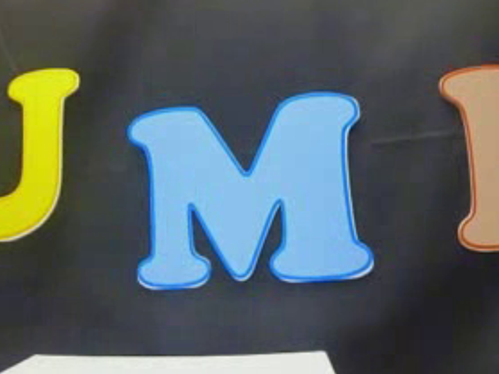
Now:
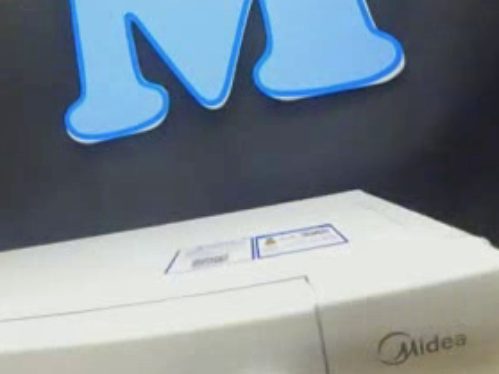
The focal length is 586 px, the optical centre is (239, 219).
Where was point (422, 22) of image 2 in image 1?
[393, 234]
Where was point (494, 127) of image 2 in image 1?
[427, 311]
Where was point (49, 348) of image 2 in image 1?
out of view
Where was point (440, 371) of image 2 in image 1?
out of view
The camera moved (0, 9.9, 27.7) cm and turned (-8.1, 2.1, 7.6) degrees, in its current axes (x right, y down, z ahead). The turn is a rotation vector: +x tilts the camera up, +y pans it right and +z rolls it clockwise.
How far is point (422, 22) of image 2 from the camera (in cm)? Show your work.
Same point in image 1: (393, 234)
Lens distortion: too large to triangulate
Depth ≈ 50.2 cm
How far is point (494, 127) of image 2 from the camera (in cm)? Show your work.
Same point in image 1: (427, 311)
Lens distortion: too large to triangulate
Depth ≈ 50.4 cm
